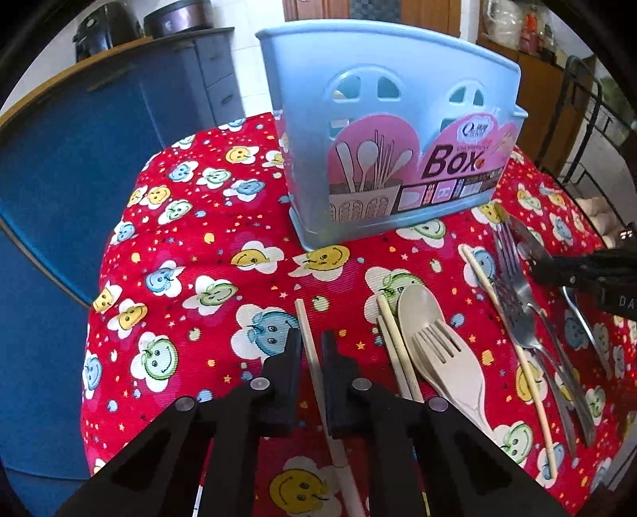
Query: Can you estimate how far the spot at (342, 156) is from the spot at (428, 469), in millimetres? Tell me briefly.
Result: I'd say 128 mm.
Query: What's the depth to the spot at (297, 482), in millimetres? Tell me briefly.
Result: Its depth is about 87 mm.
Query: Work out how far the spot at (446, 264) is from the camera's viewpoint. (in millimetres) Tell me briefly.
Result: Somewhere near 140 mm.
